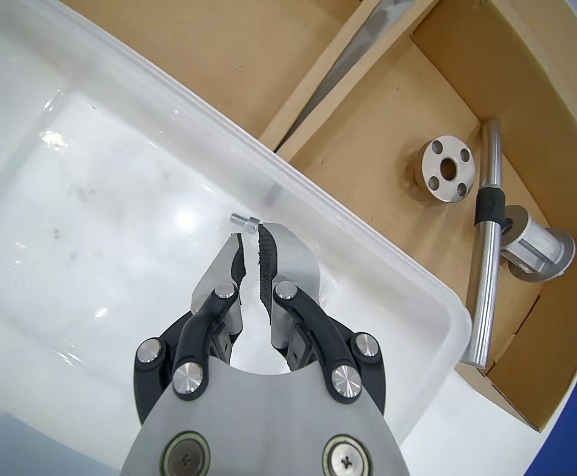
(1) Need to know how much deeper the point at (267,69) is than the point at (153,423).
Solution: About 140mm
(2) In this image, is the point at (267,93) over 90mm away from the camera?
Solution: Yes
(3) Next, the distance between the point at (285,276) and the point at (153,423).
Solution: About 62mm
(4) Estimate the camera's range to the point at (360,29).
Solution: About 134mm
(5) How much is the distance from the point at (182,139) to the point at (360,29)?
Solution: About 145mm
(6) Which of the point at (128,185) or the point at (285,276) is the shorter distance from the camera?
Solution: The point at (285,276)
(7) Let me know the depth of the point at (182,139).
Solution: About 168mm
